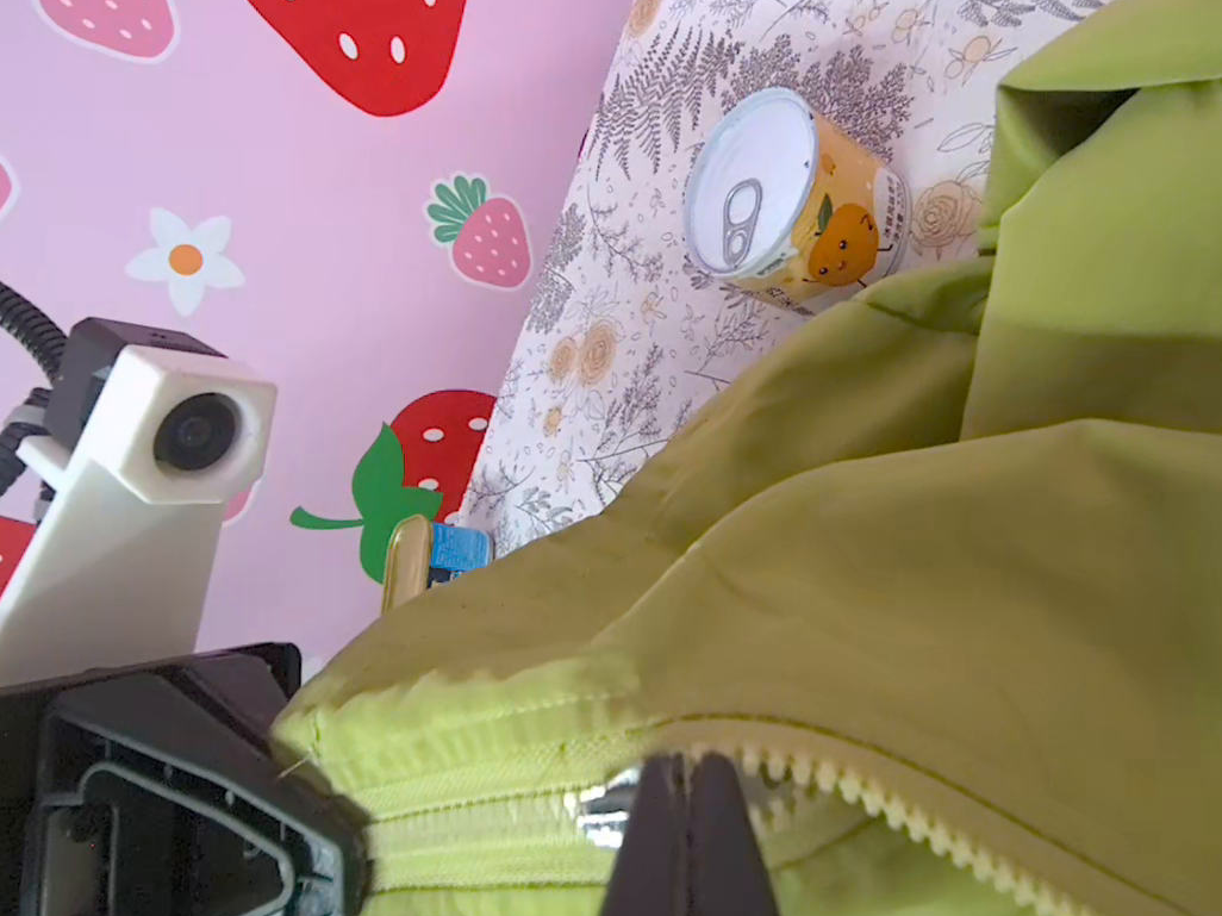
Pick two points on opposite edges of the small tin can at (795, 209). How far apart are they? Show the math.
True span: about 6.9 cm
Opposite edges: (736, 286), (851, 138)
Span in pixels = sqrt((851 - 736)^2 + (286 - 138)^2) = 187 px
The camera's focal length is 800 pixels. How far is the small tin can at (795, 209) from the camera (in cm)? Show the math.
Depth = focal length * true span / span in pixels = 800 * 6.9 / 187 = 29.5 cm
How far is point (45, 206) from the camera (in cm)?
47.3
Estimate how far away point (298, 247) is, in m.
0.554
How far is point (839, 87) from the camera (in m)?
0.388
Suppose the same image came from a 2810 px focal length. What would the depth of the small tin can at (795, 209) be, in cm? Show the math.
Depth = focal length * true span / span in pixels = 2810 * 6.9 / 187 = 103.7 cm
